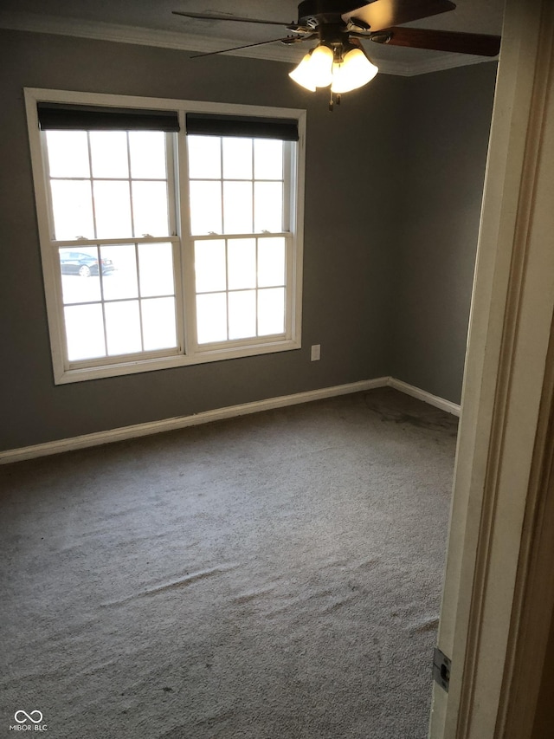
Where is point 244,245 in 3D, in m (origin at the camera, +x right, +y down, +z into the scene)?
(-0.23, -0.89, 4.11)

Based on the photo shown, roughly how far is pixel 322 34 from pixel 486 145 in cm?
216

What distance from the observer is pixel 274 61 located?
3824mm

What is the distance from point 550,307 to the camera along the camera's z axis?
0.69 m

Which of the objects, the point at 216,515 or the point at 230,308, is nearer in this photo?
the point at 216,515

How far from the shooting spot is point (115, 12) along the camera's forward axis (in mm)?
2984

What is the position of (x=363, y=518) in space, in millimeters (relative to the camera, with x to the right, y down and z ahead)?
(465, 804, 3090)

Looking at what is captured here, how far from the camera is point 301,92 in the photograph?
398 centimetres

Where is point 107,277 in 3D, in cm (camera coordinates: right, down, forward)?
(-109, -59, 370)

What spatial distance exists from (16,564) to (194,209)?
2.41 meters

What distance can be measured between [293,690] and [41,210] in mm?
2848

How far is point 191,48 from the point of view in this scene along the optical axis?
11.5 ft

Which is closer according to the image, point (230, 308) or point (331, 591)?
point (331, 591)

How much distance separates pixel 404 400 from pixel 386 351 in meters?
0.50

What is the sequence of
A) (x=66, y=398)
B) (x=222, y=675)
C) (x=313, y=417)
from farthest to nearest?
(x=313, y=417) → (x=66, y=398) → (x=222, y=675)

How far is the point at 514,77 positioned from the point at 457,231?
375 centimetres

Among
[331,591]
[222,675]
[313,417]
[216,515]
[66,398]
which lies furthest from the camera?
[313,417]

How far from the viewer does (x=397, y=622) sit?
2.36 m

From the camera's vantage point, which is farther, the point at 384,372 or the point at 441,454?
the point at 384,372

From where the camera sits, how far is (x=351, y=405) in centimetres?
462

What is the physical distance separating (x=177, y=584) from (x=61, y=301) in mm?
1928

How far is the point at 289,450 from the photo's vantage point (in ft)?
12.6

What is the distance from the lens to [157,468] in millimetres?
3590
